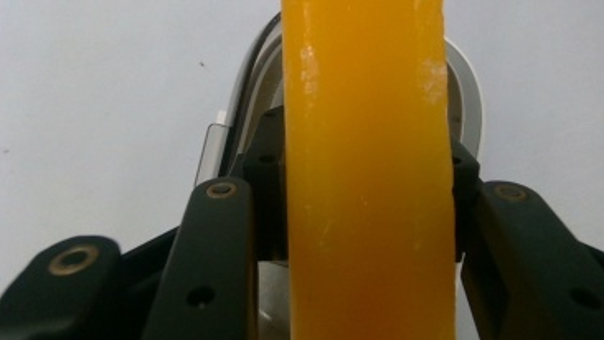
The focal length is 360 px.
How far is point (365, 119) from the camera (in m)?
0.073
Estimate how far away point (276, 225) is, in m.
0.085
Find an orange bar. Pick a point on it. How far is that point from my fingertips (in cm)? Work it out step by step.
Where the fingertips would meet: pixel (353, 151), depth ≈ 11.2 cm
Orange bar: pixel (372, 223), depth ≈ 7.3 cm
Forward = object depth − fingertip depth = 7.3 − 11.2 = -3.9 cm
Right of the fingertips ≈ 0.0 cm
Down from the fingertips ≈ 1.4 cm
Straight-line distance = √(forward² + right² + down²) = √((-3.9)² + 0.0² + 1.4²) = 4.1 cm
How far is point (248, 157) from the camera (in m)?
0.086
